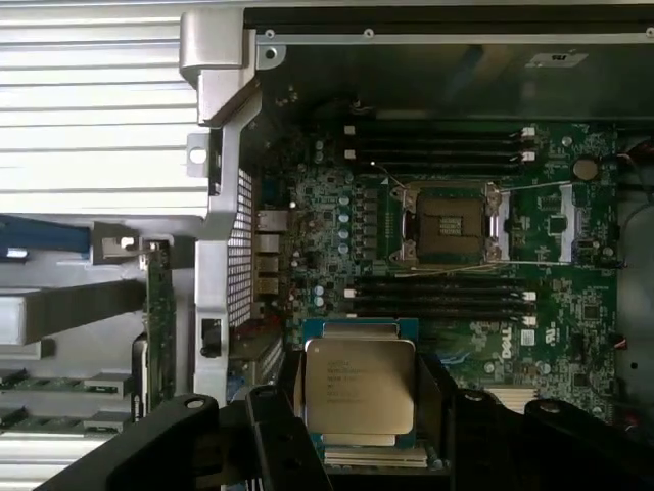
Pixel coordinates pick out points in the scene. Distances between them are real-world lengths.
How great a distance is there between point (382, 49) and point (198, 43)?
9.5cm

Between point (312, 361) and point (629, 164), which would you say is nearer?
point (312, 361)

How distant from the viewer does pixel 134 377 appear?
0.298 m

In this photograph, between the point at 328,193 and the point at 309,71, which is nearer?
the point at 309,71

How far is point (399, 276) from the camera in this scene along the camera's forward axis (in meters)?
0.348

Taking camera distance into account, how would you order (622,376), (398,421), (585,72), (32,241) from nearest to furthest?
(398,421), (585,72), (32,241), (622,376)

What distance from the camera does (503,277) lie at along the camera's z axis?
0.345 meters

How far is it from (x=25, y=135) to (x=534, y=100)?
457 millimetres

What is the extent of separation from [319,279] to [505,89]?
8.05 inches

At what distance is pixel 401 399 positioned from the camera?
0.134 meters

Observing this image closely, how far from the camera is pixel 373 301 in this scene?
34.8 centimetres

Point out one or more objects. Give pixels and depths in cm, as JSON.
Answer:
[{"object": "green motherboard", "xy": [572, 298], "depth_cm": 34.5}, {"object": "cpu", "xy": [360, 387], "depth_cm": 13.5}]

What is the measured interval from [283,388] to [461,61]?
0.676 feet

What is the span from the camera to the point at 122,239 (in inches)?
14.54

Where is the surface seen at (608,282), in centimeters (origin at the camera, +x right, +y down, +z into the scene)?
(24.4, 2.8, 34.4)

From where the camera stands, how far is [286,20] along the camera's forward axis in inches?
8.03

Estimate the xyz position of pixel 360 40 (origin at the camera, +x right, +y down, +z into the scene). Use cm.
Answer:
(1.7, -10.6, 20.3)

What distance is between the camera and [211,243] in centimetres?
20.4
